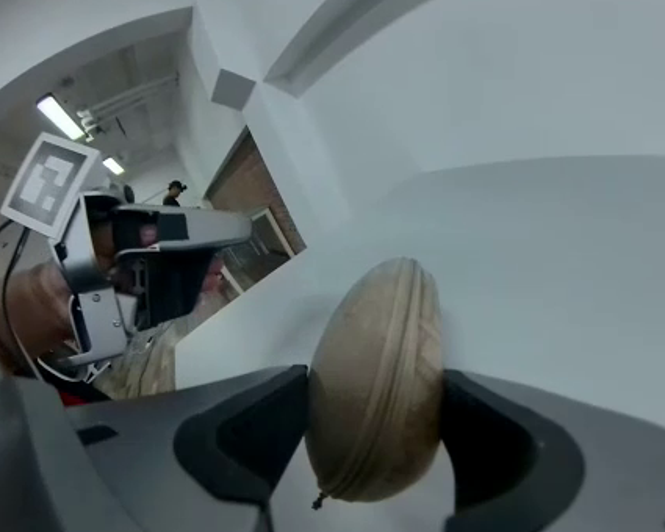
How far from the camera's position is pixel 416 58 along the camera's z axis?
24.25 inches

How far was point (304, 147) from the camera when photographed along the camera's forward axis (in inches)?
52.72

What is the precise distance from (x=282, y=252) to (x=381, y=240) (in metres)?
3.195

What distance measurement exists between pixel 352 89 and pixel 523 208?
926 millimetres

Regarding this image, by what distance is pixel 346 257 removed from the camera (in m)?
0.519

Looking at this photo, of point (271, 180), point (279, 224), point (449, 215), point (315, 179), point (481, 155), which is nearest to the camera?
point (449, 215)

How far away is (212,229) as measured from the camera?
0.180m

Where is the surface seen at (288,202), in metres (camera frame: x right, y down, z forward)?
(-0.332, -0.467, 1.726)

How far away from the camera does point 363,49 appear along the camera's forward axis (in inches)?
28.85

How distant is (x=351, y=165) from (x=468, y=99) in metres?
0.739

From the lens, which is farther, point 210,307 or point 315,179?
point 210,307

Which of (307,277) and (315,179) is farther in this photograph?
(315,179)

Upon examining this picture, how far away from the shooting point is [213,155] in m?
2.982

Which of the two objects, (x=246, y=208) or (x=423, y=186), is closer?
(x=423, y=186)

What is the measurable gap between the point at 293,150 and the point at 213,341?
47.14 inches

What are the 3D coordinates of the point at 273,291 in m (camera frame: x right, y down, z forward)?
(-0.135, 0.058, 0.534)

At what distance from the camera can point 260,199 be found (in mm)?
2929

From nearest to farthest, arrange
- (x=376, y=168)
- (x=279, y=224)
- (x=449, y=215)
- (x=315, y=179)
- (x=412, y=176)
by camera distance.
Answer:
(x=449, y=215) < (x=412, y=176) < (x=376, y=168) < (x=315, y=179) < (x=279, y=224)

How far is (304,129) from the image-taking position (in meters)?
1.305

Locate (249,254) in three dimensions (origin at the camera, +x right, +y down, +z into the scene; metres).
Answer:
(-1.709, -0.232, 4.822)

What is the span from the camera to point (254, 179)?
2.672 m

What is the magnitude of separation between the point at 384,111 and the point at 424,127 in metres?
0.205

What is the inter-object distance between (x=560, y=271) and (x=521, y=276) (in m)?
0.052
